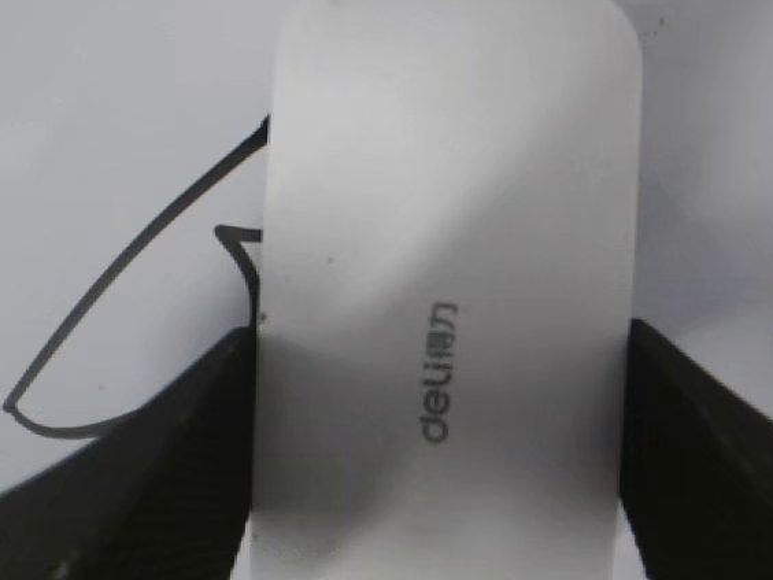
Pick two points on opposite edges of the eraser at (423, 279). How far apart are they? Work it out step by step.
Actual span ≈ 5.9 cm
Endpoints: (260, 272), (631, 288)
Span in the image = sqrt((631 - 260)^2 + (288 - 272)^2) = 371 px
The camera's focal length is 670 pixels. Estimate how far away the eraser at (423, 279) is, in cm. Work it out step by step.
Depth = focal length * actual span / span in the image = 670 * 5.9 / 371 = 10.7 cm
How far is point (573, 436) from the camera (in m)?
0.107
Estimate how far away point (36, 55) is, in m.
0.139
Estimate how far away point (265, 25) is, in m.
0.138
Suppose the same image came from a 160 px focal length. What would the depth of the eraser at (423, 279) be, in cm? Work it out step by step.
Depth = focal length * actual span / span in the image = 160 * 5.9 / 371 = 2.5 cm
